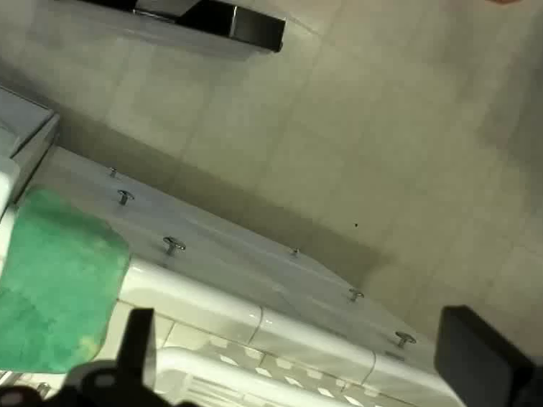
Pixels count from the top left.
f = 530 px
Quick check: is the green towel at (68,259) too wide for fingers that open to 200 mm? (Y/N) N
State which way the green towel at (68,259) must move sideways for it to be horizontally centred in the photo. right
